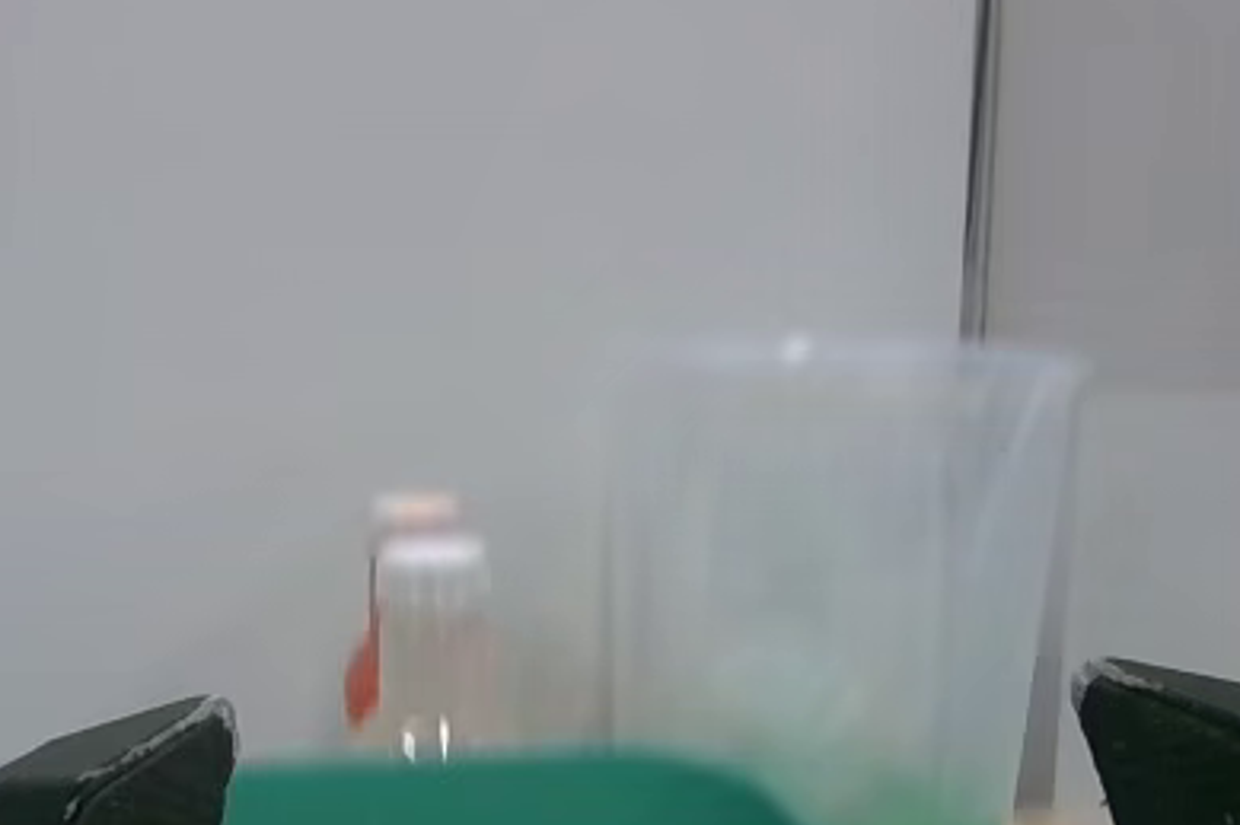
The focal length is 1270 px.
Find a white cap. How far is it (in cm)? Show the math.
Location: (431, 571)
Endpoints: (377, 571), (486, 571)
Span in the image = 486 − 377 = 109 px
Physical span ≈ 4.0 cm
Distance from the camera = focal length × physical span / span in the image = 1270 × 4.0 / 109 = 46.6 cm
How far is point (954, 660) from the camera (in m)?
0.47
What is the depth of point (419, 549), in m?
0.45
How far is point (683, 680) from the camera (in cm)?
48.2
